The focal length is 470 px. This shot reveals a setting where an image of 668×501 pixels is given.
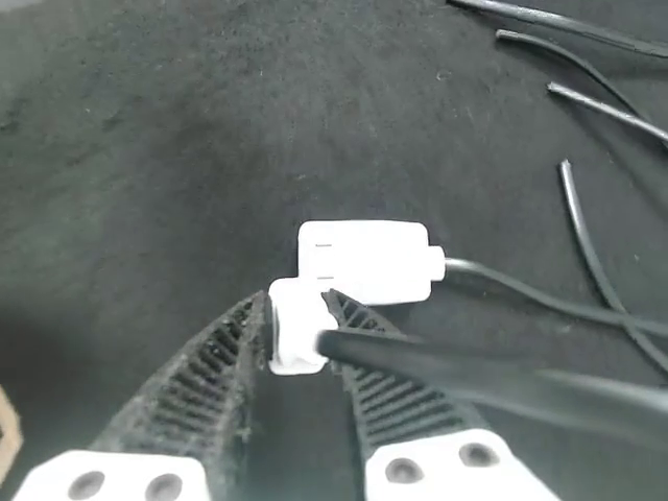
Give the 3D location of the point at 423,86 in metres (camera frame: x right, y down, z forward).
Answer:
(0.041, -0.067, 0.203)

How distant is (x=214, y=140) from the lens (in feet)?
0.624

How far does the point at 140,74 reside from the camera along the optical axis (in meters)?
0.190

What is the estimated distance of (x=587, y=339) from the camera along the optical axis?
199mm

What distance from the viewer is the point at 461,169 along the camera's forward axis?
0.201 m

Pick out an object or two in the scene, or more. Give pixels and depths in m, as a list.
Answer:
- white socket block [365,262]: 0.174 m
- small white plug [297,342]: 0.119 m

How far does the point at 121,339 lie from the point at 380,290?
0.098 m

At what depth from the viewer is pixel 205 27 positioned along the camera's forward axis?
195mm

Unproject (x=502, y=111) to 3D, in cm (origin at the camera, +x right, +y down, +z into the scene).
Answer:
(7.6, -5.7, 20.6)

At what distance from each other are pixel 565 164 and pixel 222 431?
0.183 metres

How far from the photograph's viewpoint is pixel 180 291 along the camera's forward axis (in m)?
0.182

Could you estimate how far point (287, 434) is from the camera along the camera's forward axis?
0.181 m

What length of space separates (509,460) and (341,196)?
0.430 ft

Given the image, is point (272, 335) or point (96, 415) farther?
point (96, 415)

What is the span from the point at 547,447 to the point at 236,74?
0.197m

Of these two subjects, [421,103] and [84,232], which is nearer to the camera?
[84,232]

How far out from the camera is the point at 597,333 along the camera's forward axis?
0.200 metres

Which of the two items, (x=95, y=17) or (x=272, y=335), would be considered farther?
(x=95, y=17)
